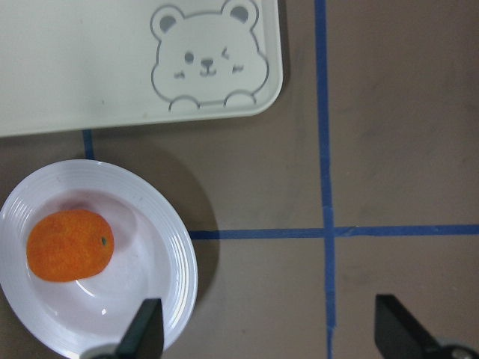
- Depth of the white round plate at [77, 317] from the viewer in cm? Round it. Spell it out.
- Thirty-nine centimetres.
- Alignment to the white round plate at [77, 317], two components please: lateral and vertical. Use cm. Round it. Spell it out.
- Nineteen centimetres left / twelve centimetres down.
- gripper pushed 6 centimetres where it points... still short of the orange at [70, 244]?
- Yes.
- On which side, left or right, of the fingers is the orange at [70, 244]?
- Left.
